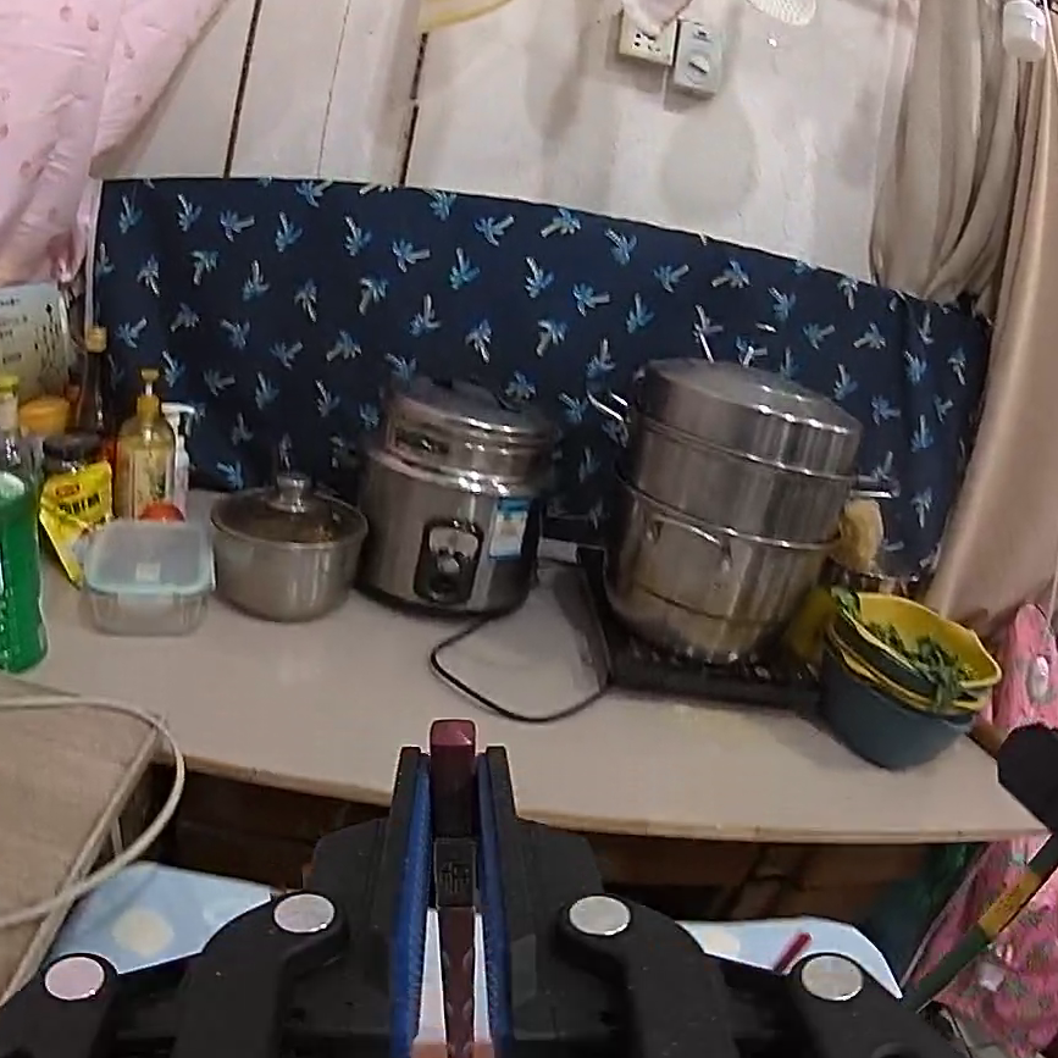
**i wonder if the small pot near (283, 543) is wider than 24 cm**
no

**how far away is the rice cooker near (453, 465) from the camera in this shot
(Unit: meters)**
0.861 m

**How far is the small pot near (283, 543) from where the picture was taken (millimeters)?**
830 mm

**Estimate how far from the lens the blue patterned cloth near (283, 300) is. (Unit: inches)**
41.5 in

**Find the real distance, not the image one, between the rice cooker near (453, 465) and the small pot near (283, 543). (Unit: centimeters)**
21.3 cm

